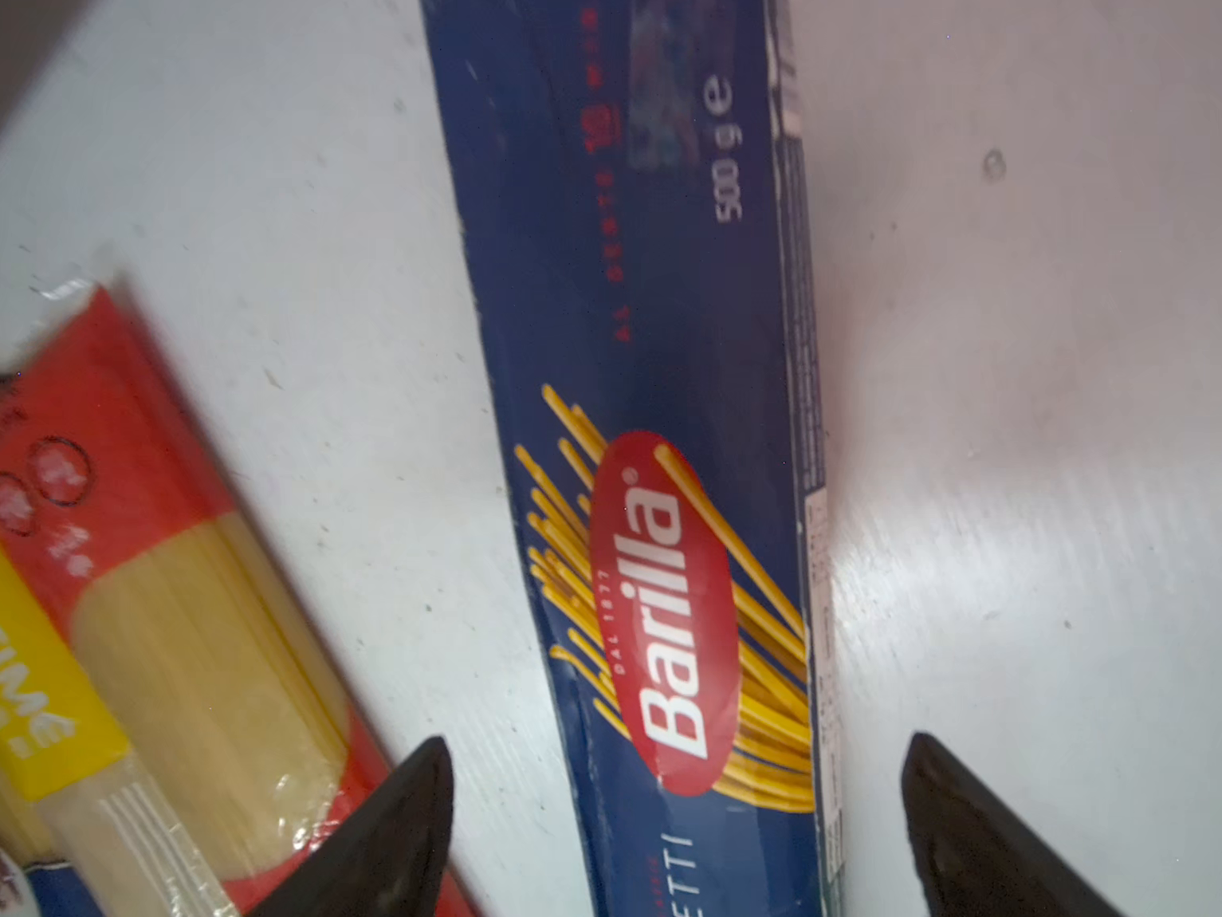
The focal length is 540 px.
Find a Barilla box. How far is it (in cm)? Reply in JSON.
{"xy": [617, 93], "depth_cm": 9.9}
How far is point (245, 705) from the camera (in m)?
0.183
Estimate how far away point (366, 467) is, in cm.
17.5
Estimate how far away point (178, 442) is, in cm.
17.9
